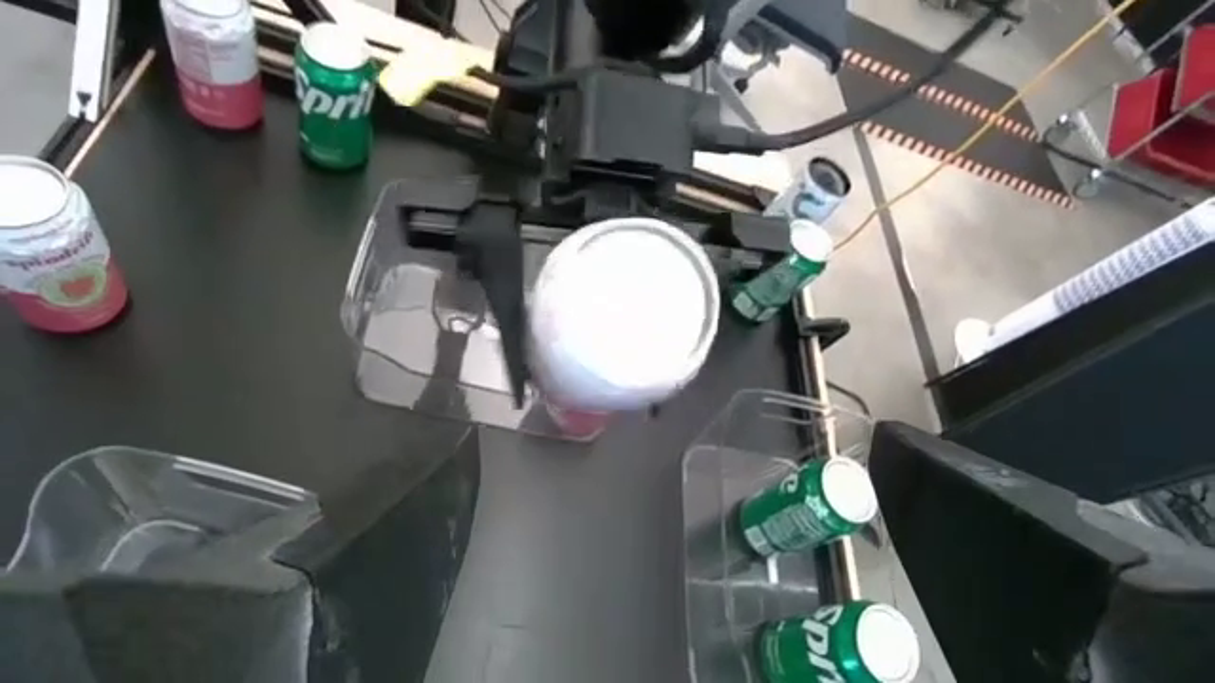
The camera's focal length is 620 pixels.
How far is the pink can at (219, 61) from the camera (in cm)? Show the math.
Actual size ≈ 6.4 cm
Edges: (175, 68), (254, 57)
Size in pixels = sqrt((254 - 175)^2 + (68 - 57)^2) = 80 px
Distance from the camera = focal length * actual size / size in pixels = 620 * 6.4 / 80 = 49.6 cm
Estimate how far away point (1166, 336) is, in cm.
105.5
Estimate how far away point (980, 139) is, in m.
3.159
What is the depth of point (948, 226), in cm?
261.7
